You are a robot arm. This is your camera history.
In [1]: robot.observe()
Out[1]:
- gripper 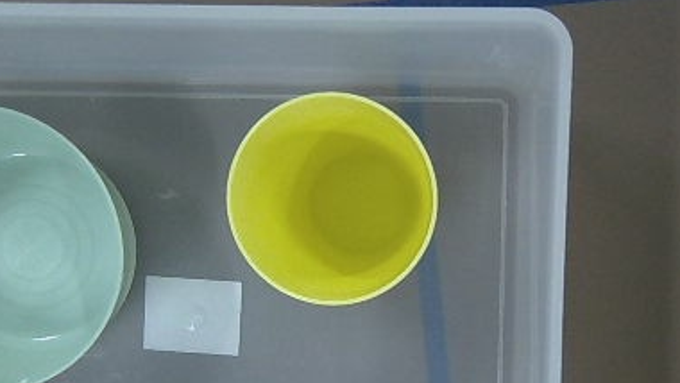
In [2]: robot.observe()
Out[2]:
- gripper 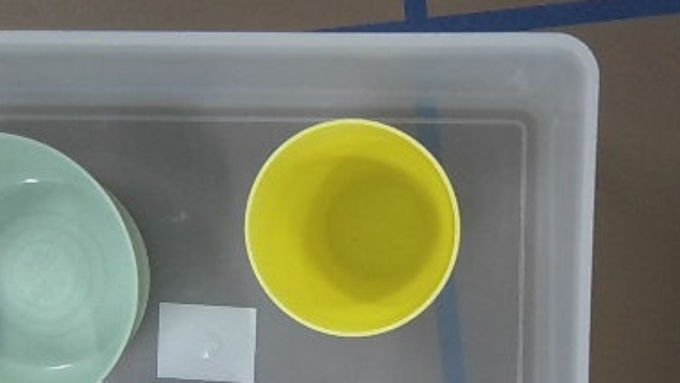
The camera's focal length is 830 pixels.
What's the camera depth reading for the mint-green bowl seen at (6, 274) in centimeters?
Approximately 38.5 centimeters.
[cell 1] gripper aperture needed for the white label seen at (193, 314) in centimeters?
My estimate is 4.6 centimeters.
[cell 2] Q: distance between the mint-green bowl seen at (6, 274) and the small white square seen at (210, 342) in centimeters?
Straight line: 10.0 centimeters.
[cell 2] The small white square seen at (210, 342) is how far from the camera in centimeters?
38.6 centimeters or so.
